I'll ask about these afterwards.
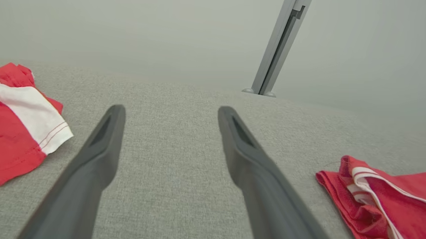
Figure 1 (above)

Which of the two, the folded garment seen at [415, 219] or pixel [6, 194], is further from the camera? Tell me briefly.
The folded garment seen at [415, 219] is the more distant one.
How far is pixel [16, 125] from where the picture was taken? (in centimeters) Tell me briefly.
The camera is 21.1 centimeters from pixel [16, 125].
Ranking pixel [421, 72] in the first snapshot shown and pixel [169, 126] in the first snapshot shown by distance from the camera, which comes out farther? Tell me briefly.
Pixel [421, 72] in the first snapshot shown is farther.
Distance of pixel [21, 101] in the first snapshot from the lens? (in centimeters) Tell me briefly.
I'd say 21.8 centimeters.
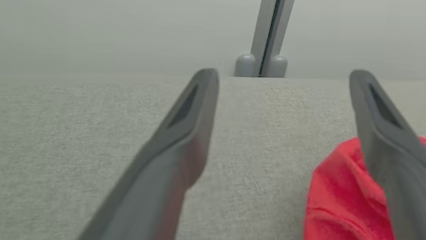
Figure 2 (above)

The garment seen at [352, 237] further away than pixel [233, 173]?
no
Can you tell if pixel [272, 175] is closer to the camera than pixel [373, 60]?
yes
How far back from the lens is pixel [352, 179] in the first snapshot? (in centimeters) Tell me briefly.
It's 27.3 centimeters away.
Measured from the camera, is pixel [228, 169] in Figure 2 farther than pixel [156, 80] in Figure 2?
no
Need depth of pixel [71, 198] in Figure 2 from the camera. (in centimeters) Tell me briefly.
26.0 centimeters.
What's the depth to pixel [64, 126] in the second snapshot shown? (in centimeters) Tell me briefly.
Depth: 31.7 centimeters.
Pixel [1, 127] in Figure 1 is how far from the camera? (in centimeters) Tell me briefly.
It's 20.4 centimeters away.
